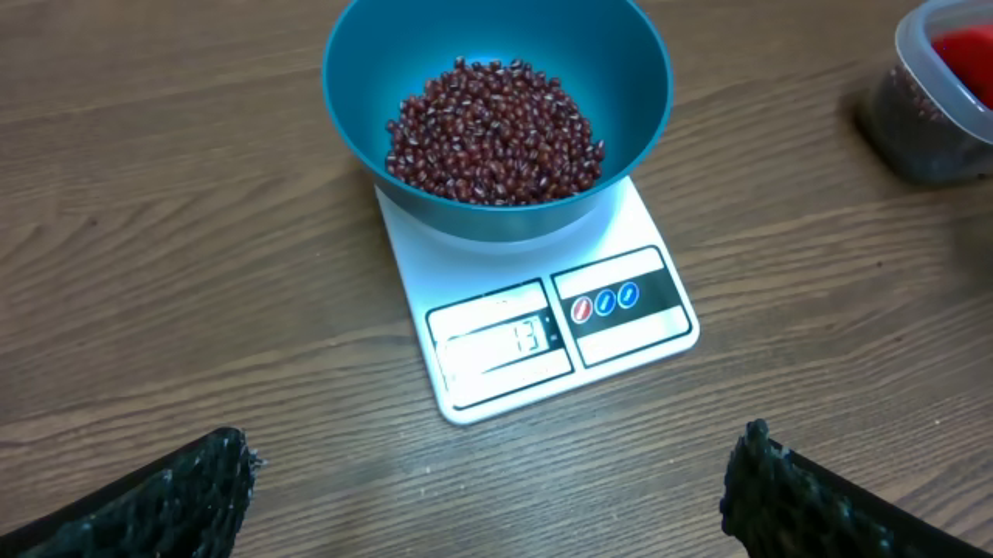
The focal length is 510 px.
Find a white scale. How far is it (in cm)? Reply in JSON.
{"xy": [546, 312], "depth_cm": 27.8}
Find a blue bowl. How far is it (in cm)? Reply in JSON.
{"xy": [587, 39], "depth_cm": 29.1}
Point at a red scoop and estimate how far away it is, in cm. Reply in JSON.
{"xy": [964, 47], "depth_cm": 33.6}
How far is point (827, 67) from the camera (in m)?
0.397
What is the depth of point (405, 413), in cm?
27.1
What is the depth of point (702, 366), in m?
0.289
